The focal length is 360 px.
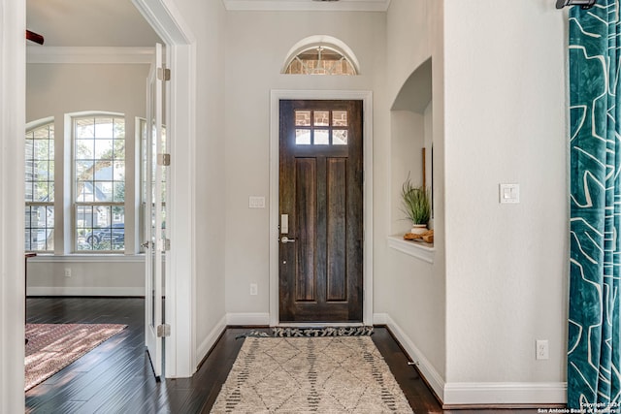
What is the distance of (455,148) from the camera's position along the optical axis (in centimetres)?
216

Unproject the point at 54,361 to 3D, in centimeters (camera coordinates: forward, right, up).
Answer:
(279, -198, -119)

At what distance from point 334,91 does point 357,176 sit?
2.96ft

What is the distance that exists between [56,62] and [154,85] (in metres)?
3.33

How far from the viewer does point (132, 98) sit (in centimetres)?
488

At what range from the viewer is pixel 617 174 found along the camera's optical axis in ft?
6.22

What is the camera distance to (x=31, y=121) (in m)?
4.87

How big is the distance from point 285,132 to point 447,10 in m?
1.90

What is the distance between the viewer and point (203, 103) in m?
2.86

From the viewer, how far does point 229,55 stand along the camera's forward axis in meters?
3.65

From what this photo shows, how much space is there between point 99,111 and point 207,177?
2978 millimetres

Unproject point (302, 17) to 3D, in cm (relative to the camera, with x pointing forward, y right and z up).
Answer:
(367, -8, 193)

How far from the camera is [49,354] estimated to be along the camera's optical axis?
9.55ft

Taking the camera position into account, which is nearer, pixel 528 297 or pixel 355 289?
pixel 528 297

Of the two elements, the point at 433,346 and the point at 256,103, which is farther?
the point at 256,103

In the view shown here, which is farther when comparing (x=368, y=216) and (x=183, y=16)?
(x=368, y=216)

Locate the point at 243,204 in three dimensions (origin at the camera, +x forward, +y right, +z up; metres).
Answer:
(3.64, -0.68, 0.03)

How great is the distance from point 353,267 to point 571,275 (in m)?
1.91

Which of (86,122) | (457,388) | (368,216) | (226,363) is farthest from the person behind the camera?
(86,122)

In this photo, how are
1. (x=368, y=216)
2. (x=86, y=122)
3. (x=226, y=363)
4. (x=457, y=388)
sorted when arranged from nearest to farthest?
(x=457, y=388) < (x=226, y=363) < (x=368, y=216) < (x=86, y=122)

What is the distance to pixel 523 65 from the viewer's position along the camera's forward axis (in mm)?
2158

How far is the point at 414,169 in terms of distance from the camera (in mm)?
3555

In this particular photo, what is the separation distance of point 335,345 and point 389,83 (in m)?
2.50
